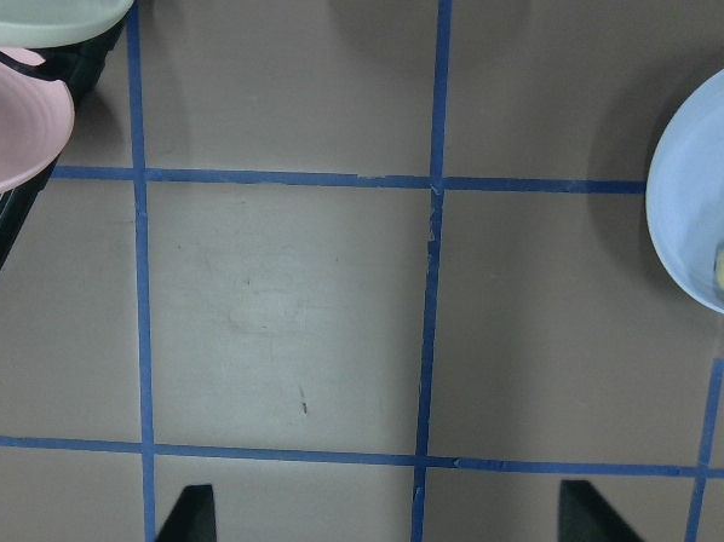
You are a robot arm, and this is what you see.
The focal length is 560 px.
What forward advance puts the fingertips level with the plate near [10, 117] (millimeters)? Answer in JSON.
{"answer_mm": 268}
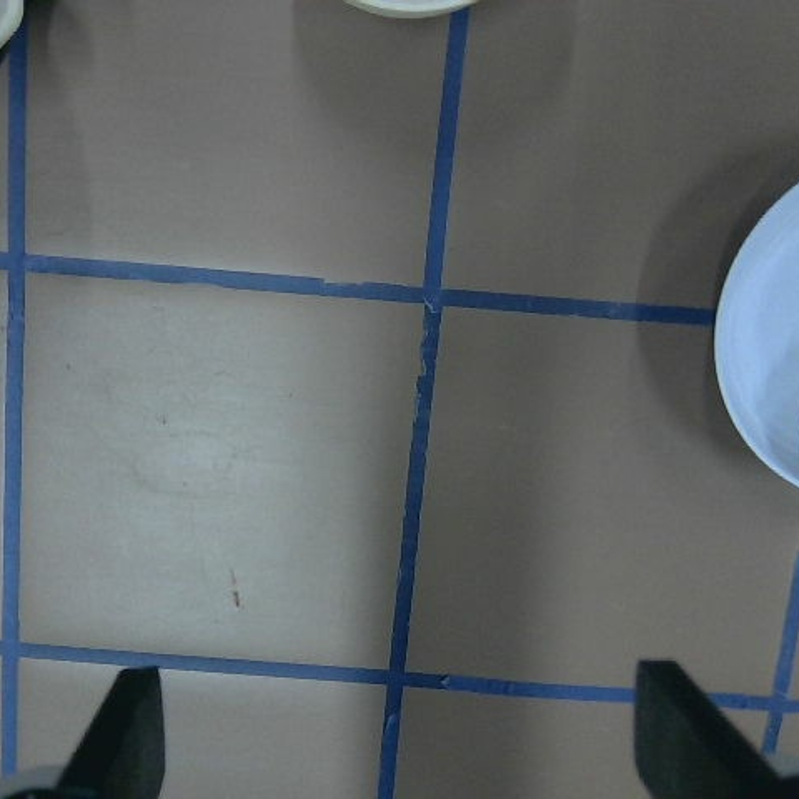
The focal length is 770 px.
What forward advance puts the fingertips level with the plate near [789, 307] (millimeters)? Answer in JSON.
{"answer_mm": 297}
